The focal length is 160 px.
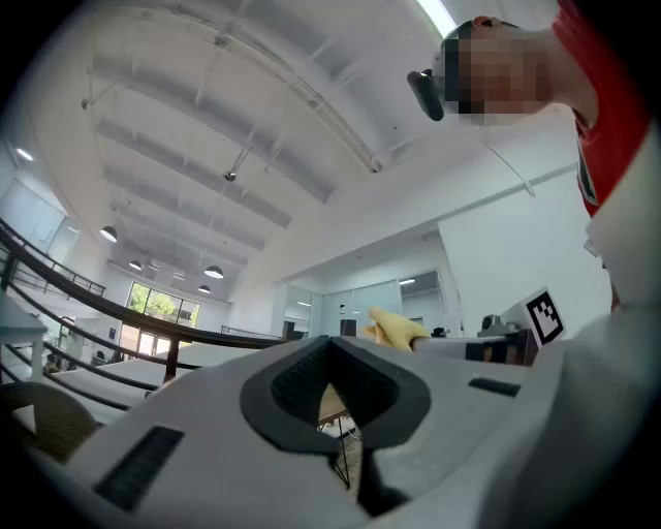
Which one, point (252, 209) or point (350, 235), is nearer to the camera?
point (350, 235)

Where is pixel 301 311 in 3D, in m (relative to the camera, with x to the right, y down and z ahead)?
(-0.812, 1.521, 4.583)

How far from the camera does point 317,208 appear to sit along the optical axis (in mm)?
3401

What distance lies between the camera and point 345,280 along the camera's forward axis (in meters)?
4.727

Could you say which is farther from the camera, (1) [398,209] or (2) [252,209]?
(2) [252,209]

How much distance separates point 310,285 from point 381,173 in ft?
12.439

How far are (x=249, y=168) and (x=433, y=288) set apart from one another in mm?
5266

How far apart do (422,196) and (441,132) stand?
1.375 metres

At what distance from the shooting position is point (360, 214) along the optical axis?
7.772 ft

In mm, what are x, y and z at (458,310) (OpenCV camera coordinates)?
(2603, 981, 2520)

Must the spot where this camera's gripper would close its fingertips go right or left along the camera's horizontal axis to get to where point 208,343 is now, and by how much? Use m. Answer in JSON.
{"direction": "left", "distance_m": 0.782}

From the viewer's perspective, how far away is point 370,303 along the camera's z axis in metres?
3.998

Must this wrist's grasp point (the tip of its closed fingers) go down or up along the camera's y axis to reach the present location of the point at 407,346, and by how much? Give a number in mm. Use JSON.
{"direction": "down", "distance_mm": 39}

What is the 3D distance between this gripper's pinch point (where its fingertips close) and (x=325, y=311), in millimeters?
5054

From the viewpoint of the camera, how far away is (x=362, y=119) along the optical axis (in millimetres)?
1754

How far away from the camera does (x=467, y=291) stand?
1.288 metres

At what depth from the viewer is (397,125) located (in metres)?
1.776

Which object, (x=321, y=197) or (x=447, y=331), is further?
(x=321, y=197)

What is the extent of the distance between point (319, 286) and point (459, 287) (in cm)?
425.7

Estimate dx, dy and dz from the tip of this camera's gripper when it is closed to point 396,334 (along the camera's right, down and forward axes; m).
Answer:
(0.067, 0.027, 0.045)

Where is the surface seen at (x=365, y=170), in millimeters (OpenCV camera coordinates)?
(708, -1724, 2686)

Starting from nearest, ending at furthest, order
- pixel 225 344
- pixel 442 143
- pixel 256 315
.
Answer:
pixel 225 344 → pixel 442 143 → pixel 256 315

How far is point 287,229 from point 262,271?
1.435 meters

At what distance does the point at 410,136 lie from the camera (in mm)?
1899

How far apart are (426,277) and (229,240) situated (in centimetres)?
577.1

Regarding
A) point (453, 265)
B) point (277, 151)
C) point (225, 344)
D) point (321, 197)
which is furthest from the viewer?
point (321, 197)

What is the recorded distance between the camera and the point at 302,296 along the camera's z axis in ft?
15.560
